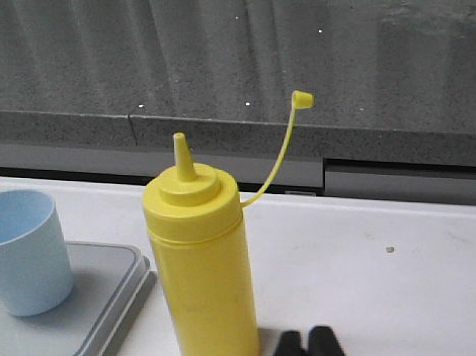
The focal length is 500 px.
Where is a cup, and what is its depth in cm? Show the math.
Pixel: (28, 273)
Edge pixels: (7, 191), (37, 312)
Size in the image = √((37 − 7)² + (312 − 191)²) = 125 px
True size ≈ 10.0 cm
Distance = focal length × true size ÷ size in the image = 500 × 10.0 ÷ 125 = 40.0 cm
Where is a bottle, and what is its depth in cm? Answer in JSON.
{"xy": [192, 211], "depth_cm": 30.0}
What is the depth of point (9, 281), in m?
0.37
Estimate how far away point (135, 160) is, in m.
0.63
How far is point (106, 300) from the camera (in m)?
0.42
